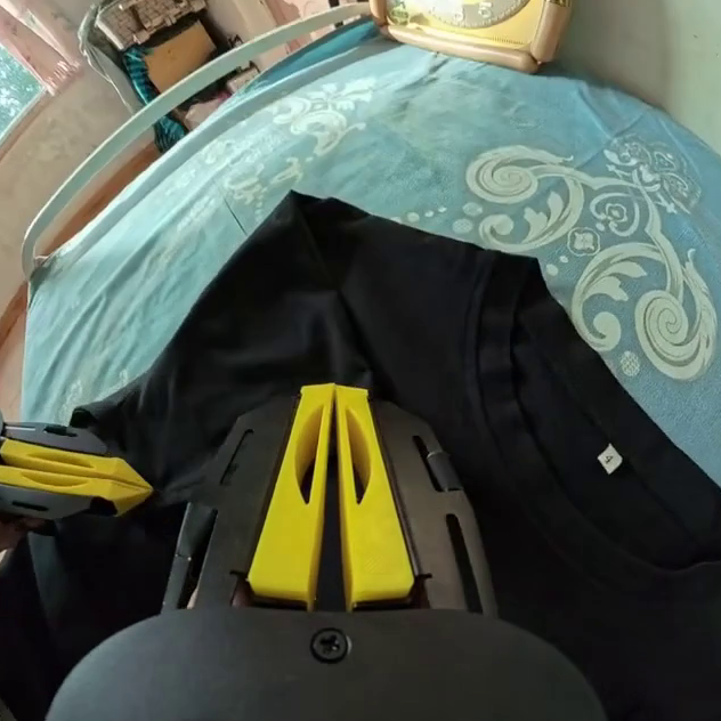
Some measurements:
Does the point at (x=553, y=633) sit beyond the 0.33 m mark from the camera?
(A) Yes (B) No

B

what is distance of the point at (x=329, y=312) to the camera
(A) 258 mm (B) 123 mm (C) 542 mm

A

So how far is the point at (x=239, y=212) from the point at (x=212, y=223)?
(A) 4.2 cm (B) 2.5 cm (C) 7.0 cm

A

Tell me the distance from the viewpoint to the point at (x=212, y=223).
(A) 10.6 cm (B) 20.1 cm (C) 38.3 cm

C

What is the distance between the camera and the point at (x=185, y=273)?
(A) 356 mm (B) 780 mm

A

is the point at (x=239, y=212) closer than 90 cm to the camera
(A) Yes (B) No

A

